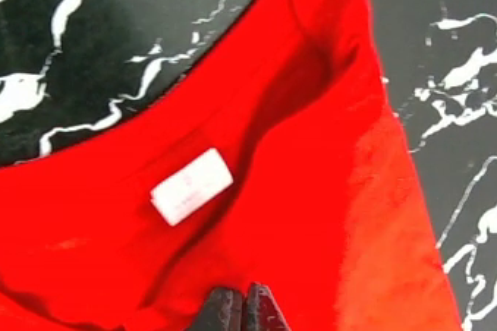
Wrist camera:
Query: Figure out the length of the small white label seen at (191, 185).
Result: About 2.8 cm
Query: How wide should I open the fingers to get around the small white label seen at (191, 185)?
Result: About 1.4 cm
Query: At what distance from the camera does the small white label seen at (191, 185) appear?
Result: About 19.6 cm
